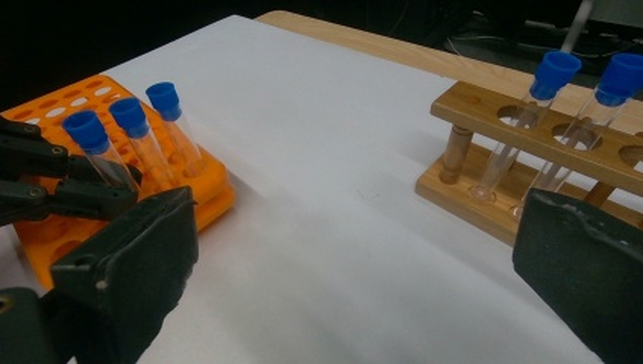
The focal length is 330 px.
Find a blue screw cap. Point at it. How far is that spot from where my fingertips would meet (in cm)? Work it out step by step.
Where the fingertips would meet: at (347, 200), depth ~ 11.2 cm
Blue screw cap: at (161, 91), depth ~ 19.1 cm
Ahead = object depth - fingertip depth = 19.1 - 11.2 = 7.9 cm
Right of the fingertips ~ -10.2 cm
Down from the fingertips ~ -5.9 cm
Straight-line distance = sqrt(ahead**2 + right**2 + down**2) = sqrt(7.9**2 + (-10.2)**2 + (-5.9)**2) = 14.2 cm
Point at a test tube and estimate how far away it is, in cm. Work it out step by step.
Location: (84, 126)
Edge pixels: (74, 114), (132, 190)
Apparent size = sqrt((132 - 74)**2 + (190 - 114)**2) = 96 px
Real size ~ 5.1 cm
Depth = focal length * real size / apparent size = 330 * 5.1 / 96 = 17.5 cm
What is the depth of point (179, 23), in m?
1.062
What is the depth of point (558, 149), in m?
0.168
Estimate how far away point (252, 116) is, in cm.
36.3
